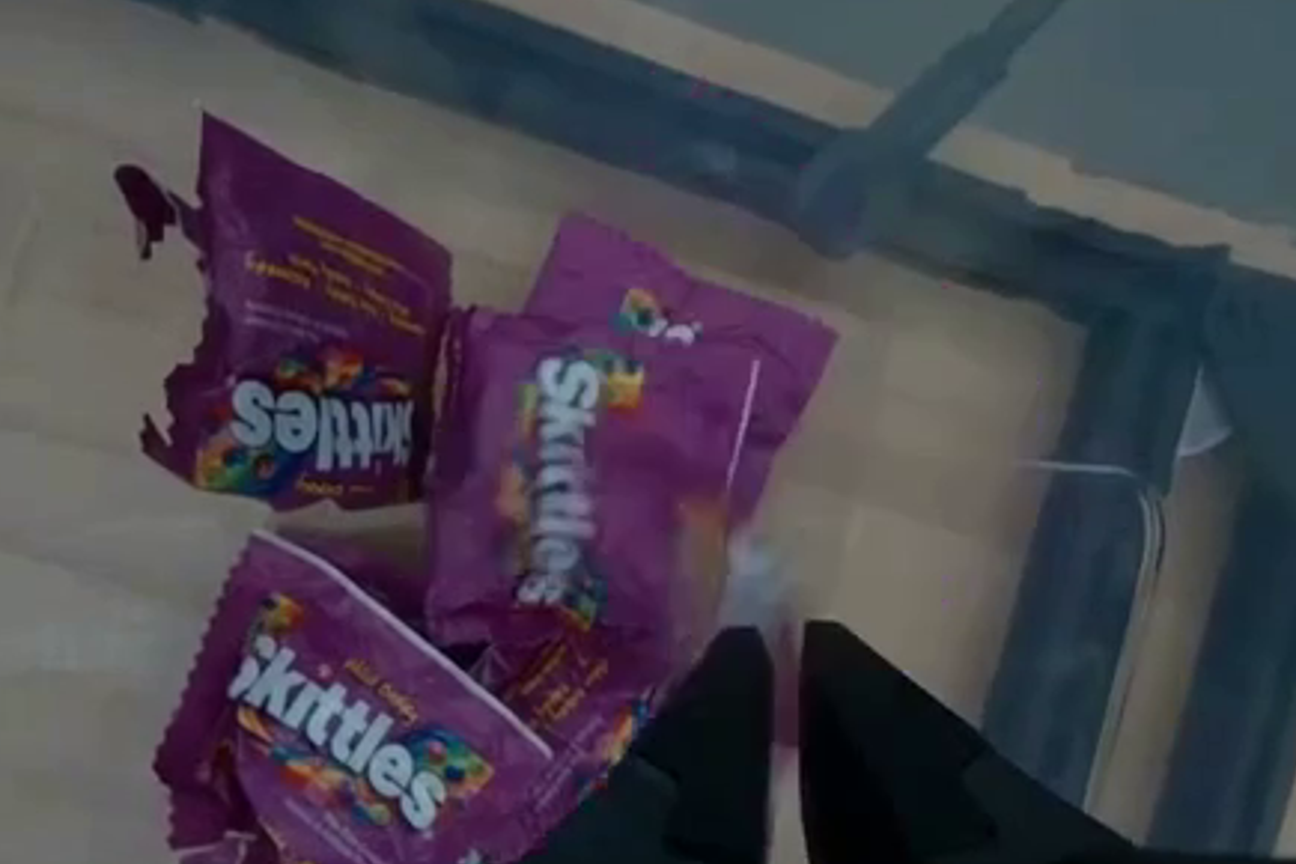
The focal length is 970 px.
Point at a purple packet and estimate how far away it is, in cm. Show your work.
Position in the image: (347, 764)
Opposite edges: (188, 684), (530, 822)
Size in the image = √((530 − 188)² + (822 − 684)²) = 369 px
Real size ≈ 7.9 cm
Distance from the camera = focal length × real size / size in the image = 970 × 7.9 / 369 = 20.8 cm
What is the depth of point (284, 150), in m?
0.23
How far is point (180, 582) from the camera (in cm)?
22.7
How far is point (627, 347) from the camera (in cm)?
22.3
